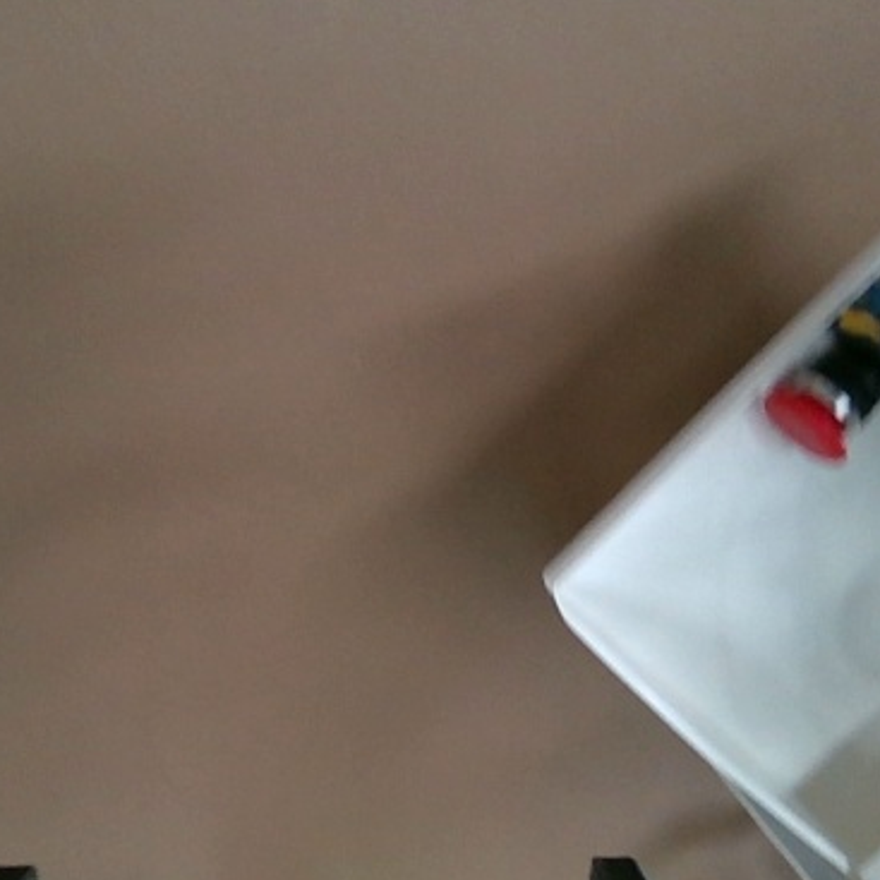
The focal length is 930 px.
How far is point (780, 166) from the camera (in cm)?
47.0
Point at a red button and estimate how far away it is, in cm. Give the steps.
Pixel: (794, 411)
Edges: (775, 387), (844, 457)
Apparent span = sqrt((844 - 775)**2 + (457 - 387)**2) = 98 px
Real span ~ 3.9 cm
Distance = focal length * real span / apparent span = 930 * 3.9 / 98 = 37.0 cm
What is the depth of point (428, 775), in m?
0.62
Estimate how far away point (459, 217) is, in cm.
44.6
